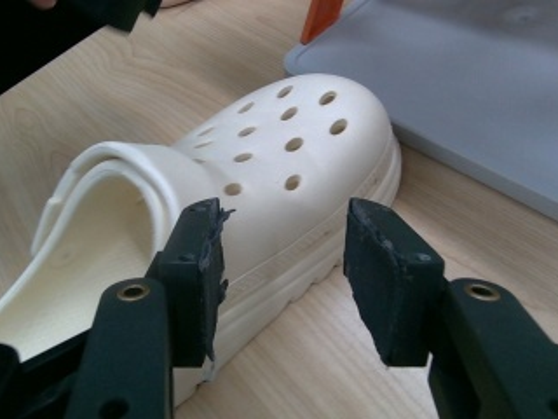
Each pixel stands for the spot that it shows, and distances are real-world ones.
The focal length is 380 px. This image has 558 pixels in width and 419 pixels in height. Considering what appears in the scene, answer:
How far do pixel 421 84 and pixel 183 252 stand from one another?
23.1 centimetres

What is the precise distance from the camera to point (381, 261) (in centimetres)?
8.3

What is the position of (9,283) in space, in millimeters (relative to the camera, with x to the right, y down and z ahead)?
(-181, 50, 242)

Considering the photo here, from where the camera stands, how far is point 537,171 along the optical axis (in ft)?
0.67

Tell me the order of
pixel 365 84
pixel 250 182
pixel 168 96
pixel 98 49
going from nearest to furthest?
1. pixel 250 182
2. pixel 365 84
3. pixel 168 96
4. pixel 98 49

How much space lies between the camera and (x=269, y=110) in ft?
0.62

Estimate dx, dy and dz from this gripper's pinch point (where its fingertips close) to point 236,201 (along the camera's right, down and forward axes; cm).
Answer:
(-1.8, -1.0, 3.5)

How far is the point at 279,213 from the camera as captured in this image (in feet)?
0.51

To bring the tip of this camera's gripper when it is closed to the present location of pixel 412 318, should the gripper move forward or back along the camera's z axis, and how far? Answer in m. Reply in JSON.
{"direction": "back", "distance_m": 0.036}

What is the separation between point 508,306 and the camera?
0.226 ft

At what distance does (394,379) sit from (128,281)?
0.14m

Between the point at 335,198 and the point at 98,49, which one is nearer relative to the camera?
the point at 335,198

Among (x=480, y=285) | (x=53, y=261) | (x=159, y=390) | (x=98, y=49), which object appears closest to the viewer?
(x=159, y=390)

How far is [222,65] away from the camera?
12.89 inches

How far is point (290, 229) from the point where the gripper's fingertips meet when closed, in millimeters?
49

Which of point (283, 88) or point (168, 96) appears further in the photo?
point (168, 96)

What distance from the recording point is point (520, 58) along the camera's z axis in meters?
0.25

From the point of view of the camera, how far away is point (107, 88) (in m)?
0.34

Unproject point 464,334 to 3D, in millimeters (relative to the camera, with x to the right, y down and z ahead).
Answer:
(31, 21, 65)

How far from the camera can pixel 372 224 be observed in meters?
0.09

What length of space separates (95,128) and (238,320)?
0.23 m

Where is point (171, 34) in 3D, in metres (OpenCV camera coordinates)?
(-0.109, -0.177, 0.375)

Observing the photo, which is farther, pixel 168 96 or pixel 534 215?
pixel 168 96

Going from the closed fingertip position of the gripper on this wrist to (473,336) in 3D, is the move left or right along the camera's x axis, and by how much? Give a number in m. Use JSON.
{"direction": "right", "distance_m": 0.030}

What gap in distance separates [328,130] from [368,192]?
3.7 centimetres

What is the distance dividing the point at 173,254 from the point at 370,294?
45 millimetres

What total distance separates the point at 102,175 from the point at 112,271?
0.216 feet
